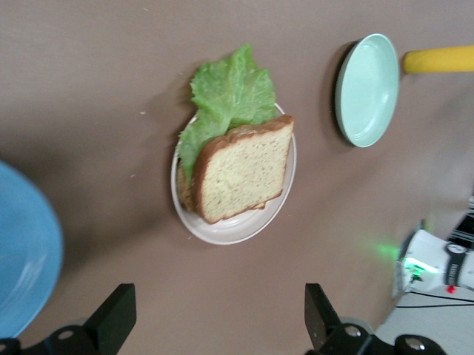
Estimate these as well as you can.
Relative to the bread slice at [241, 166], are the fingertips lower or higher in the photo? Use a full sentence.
In the photo, the fingertips appear lower than the bread slice at [241, 166].
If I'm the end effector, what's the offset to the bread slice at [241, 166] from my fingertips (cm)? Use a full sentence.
The move that takes the tool tip to the bread slice at [241, 166], in its own frame, is 1.2 centimeters to the right, 6.4 centimeters up and 17.0 centimeters forward.
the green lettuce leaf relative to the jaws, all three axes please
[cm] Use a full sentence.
The arm brings its fingertips to the green lettuce leaf by translating the gripper 0.3 centimeters to the right, 14.6 centimeters up and 16.7 centimeters forward.
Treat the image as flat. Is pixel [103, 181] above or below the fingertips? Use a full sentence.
Pixel [103, 181] appears above the fingertips in the image.
